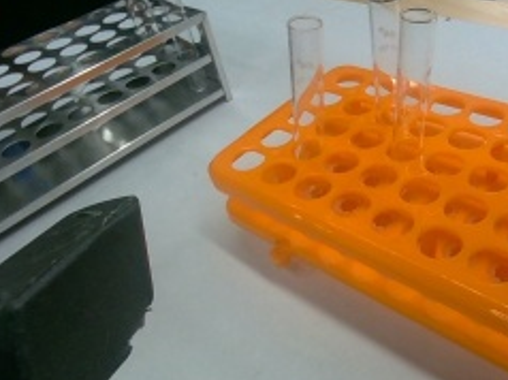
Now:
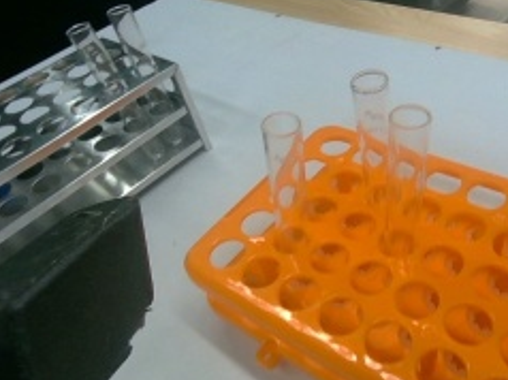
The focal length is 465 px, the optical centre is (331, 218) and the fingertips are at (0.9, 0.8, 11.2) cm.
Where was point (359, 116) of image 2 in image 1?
[374, 43]
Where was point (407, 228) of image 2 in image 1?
[412, 140]
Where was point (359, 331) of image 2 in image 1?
[366, 217]
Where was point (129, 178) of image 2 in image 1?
[147, 121]
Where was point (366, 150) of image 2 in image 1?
[377, 86]
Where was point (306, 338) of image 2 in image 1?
[317, 221]
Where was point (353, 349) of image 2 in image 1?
[359, 230]
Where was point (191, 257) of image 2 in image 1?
[214, 163]
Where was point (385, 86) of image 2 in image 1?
out of view
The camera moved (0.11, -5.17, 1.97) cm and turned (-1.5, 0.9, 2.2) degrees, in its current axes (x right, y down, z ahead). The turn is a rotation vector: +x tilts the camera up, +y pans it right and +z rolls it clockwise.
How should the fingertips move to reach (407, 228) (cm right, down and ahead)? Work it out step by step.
Same point in image 1: (412, 140)
Lens distortion: small
With the camera's turn undone = (412, 140) rotated by (1.5, -0.9, -2.2) degrees = (402, 125)
Disparity in y = 125 − 228 = -103 px
Pixels from centre = 125 − 218 = -93 px
Depth = (focal length × move down − pixels from centre × move ahead) ÷ disparity = (465 × (-5.17) − (-93) × 1.97) ÷ (-103) = (-2404.05 − (-183.21)) ÷ (-103) = -2220.84 ÷ (-103) = 21.6 cm
Right of the camera = (x − centre x) × depth ÷ focal length = (407 − 331) × 21.6 ÷ 465 = 3.5 cm
Down from the camera = (y − centre y) × depth ÷ focal length = (228 − 218) × 21.6 ÷ 465 = 0.5 cm
Offset = (right, down, depth) − fingertips = (3.5, 0.5, 21.6) − (0.9, 0.8, 11.2) = (2.6, -0.3, 10.4) cm
Between the fingers? no
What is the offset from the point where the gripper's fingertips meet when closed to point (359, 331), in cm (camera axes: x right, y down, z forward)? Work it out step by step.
Same point in image 1: (366, 217)
Lens distortion: small
With the camera's turn undone = (366, 217) rotated by (1.5, -0.9, -2.2) degrees = (358, 204)
Disparity in y = 204 − 331 = -127 px
Pixels from centre = 204 − 218 = -14 px
Depth = (focal length × move down − pixels from centre × move ahead) ÷ disparity = (465 × (-5.17) − (-14) × 1.97) ÷ (-127) = (-2404.05 − (-27.58)) ÷ (-127) = -2376.47 ÷ (-127) = 18.7 cm
Right of the camera = (x − centre x) × depth ÷ focal length = (359 − 331) × 18.7 ÷ 465 = 1.1 cm
Down from the camera = (y − centre y) × depth ÷ focal length = (331 − 218) × 18.7 ÷ 465 = 4.5 cm
Offset = (right, down, depth) − fingertips = (1.1, 4.5, 18.7) − (0.9, 0.8, 11.2) = (0.2, 3.7, 7.5) cm
Between the fingers? no
